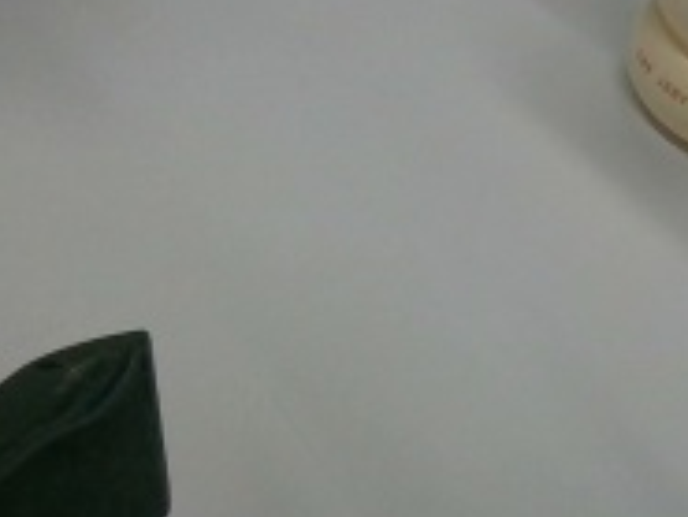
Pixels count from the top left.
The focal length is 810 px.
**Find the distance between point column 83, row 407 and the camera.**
about 76mm

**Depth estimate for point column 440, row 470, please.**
about 196mm

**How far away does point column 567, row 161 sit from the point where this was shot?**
about 280mm

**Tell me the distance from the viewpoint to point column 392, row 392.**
about 211mm

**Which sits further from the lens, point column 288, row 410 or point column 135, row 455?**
point column 288, row 410

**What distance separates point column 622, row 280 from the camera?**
about 242mm

